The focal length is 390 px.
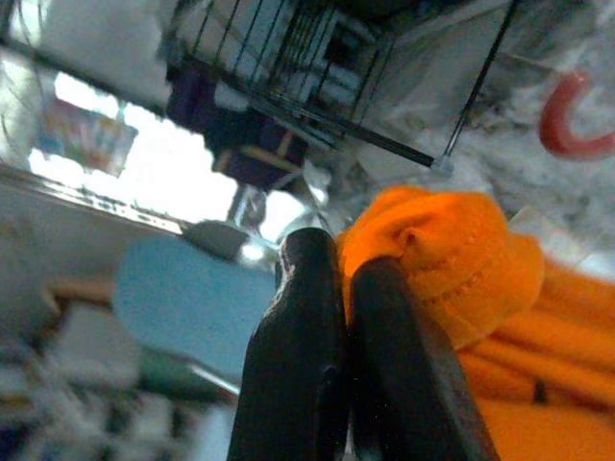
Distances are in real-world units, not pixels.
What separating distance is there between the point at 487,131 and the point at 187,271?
0.897m

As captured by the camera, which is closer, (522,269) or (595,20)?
(522,269)

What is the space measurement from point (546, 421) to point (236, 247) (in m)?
0.887

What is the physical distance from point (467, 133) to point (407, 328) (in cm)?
123.2

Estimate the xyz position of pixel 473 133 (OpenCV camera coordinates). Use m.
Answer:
(0.479, -0.287, 1.150)

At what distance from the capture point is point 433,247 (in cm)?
8.1

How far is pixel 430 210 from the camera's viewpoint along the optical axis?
86 millimetres

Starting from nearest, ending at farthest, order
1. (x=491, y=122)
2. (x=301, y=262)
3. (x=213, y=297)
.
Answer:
(x=301, y=262) < (x=213, y=297) < (x=491, y=122)

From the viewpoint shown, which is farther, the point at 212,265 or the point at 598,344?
the point at 212,265

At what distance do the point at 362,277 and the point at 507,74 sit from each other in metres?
1.255

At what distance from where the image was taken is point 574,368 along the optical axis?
0.092 meters

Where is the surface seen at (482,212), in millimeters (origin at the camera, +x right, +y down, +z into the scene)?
(37, -4, 84)

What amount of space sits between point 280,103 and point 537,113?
2.291 ft

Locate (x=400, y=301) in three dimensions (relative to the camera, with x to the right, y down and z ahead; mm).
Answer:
(15, 13, 68)

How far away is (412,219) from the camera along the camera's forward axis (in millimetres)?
86

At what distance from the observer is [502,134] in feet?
3.469

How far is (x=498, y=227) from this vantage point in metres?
0.084

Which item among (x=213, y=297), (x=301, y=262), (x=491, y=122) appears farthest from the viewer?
(x=491, y=122)

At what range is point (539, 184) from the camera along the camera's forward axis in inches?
36.07

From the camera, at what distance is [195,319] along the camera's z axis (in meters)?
0.894

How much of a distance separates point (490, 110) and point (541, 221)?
40.0 centimetres

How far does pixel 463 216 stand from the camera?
8.4cm

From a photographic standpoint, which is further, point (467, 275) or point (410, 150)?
point (410, 150)
